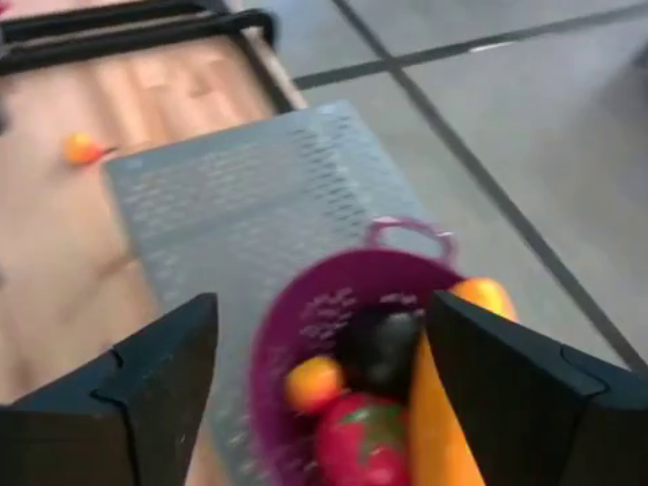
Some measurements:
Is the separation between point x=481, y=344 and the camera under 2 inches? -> no
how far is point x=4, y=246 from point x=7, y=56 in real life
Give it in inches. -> 9.7 inches
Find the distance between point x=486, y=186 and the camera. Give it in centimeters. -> 176.5 centimeters
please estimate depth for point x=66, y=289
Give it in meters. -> 0.392 meters
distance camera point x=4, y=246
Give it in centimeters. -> 39.6 centimeters
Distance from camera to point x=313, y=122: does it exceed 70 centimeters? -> no
